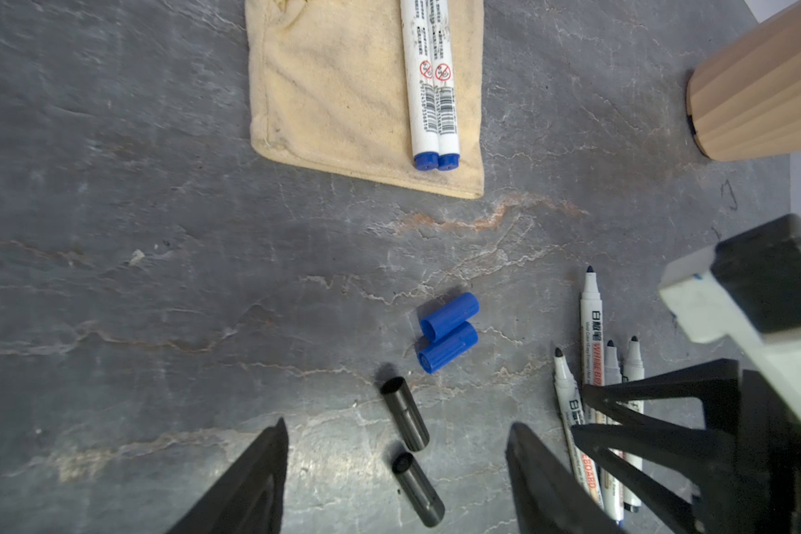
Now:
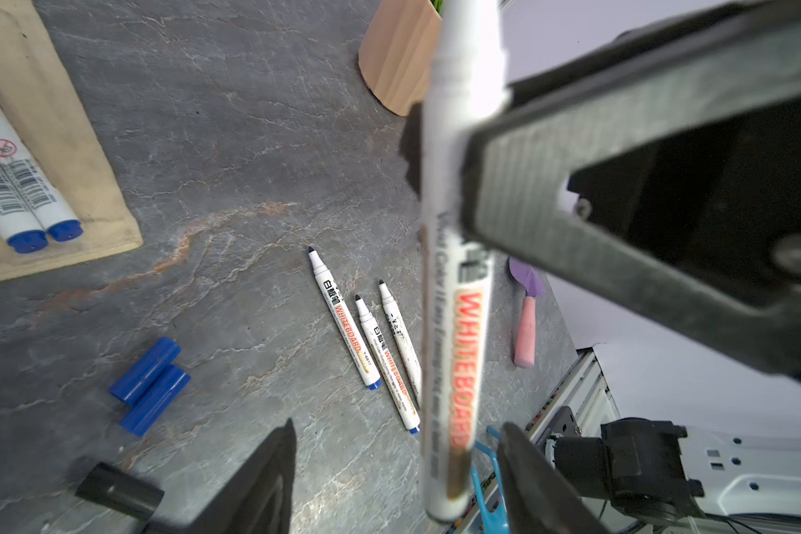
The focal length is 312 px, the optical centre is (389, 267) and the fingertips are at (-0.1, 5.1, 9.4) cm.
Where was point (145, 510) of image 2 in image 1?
[416, 440]
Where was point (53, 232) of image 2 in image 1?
[441, 160]
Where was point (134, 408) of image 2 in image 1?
[436, 345]
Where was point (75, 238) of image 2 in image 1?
[447, 170]
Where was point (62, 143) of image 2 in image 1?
[462, 81]
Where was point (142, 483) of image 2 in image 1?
[420, 415]
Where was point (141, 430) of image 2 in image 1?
[432, 368]
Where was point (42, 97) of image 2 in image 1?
[464, 35]
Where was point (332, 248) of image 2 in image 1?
[601, 277]
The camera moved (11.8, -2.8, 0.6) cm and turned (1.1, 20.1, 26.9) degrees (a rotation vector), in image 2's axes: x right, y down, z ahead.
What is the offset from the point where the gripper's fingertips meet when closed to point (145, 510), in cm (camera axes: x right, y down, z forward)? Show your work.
Same point in image 1: (416, 440)
Lens distortion: small
Without the rotation = (416, 440) rotated by (-1.1, -20.1, -26.9) degrees = (387, 440)
Shift in x = 387 - 145 = 242 px
Pixels from centre = 387 - 389 = -2 px
Depth = (focal length · move right - pixels from centre · move ahead) / shift = (312 · 11.8 - (-2) · 0.6) / 242 = (3681.6 - (-1.2)) / 242 = 3682.8 / 242 = 15.2 cm
Right of the camera ≈ -12.0 cm
Down from the camera ≈ 11.1 cm
Offset = (right, down, depth) - fingertips = (-12.0, 11.1, 15.2) - (-0.1, 5.1, 9.4) = (-11.9, 6.0, 5.8) cm
Between the fingers? no
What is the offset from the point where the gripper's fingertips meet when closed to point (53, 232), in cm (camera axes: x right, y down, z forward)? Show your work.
Same point in image 1: (441, 160)
Lens distortion: small
Without the rotation = (441, 160) rotated by (-1.1, -20.1, -26.9) degrees = (280, 177)
Shift in x = 280 - 53 = 227 px
Pixels from centre = 280 - 389 = -109 px
Depth = (focal length · move right - pixels from centre · move ahead) / shift = (312 · 11.8 - (-109) · 0.6) / 227 = (3681.6 - (-65.4)) / 227 = 3747 / 227 = 16.5 cm
Right of the camera ≈ -17.9 cm
Down from the camera ≈ -1.7 cm
Offset = (right, down, depth) - fingertips = (-17.9, -1.7, 16.5) - (-0.1, 5.1, 9.4) = (-17.8, -6.8, 7.1) cm
Between the fingers? no
